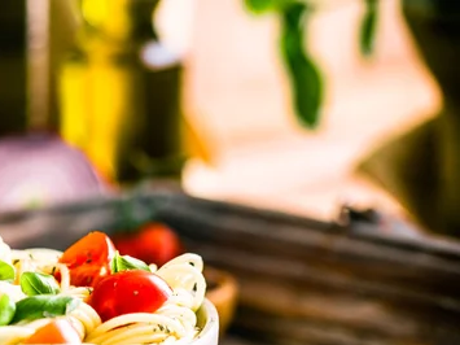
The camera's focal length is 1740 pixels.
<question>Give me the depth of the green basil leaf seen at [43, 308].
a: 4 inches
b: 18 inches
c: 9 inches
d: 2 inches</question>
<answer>b: 18 inches</answer>
